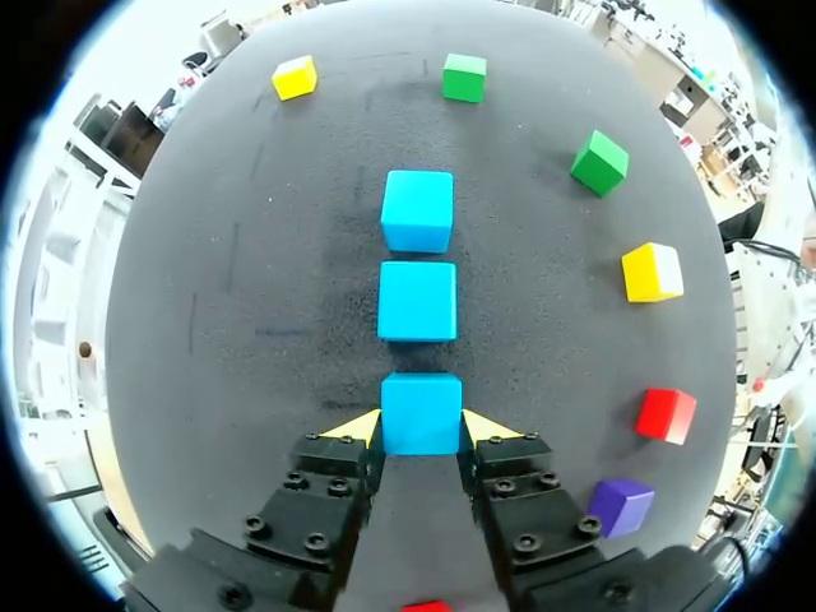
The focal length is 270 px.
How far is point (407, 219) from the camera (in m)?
0.108
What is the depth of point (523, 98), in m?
0.161
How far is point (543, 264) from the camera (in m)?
0.137
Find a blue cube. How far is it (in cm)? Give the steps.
Position in the image: (421, 413)
Endpoints: (381, 415), (462, 415)
Size in the image = 462 - 381 = 81 px
Physical size ≈ 2.9 cm
Distance from the camera = focal length * physical size / size in the image = 270 * 2.9 / 81 = 9.7 cm
